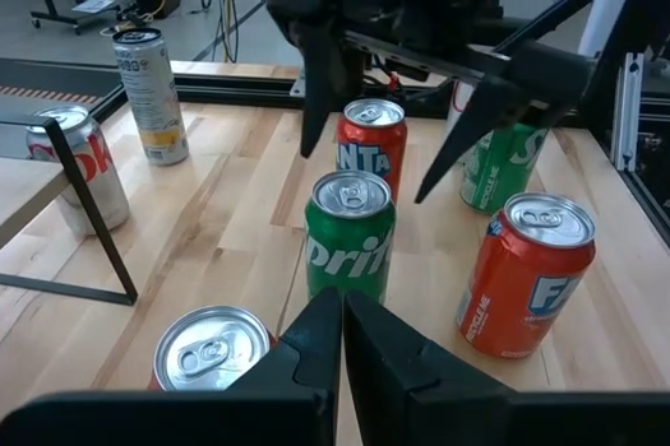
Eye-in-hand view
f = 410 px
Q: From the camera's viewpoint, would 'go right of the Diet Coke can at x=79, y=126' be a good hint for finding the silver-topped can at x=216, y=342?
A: Yes
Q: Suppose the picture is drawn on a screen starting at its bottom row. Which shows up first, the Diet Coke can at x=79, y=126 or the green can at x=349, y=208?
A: The green can
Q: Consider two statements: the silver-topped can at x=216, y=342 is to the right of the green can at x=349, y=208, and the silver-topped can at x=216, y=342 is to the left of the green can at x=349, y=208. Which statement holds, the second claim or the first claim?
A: The second claim
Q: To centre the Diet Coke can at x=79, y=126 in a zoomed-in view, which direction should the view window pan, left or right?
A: Left
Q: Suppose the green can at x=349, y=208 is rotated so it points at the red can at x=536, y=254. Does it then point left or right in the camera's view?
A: Right
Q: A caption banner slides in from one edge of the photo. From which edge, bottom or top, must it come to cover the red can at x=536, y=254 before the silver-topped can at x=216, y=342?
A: Top
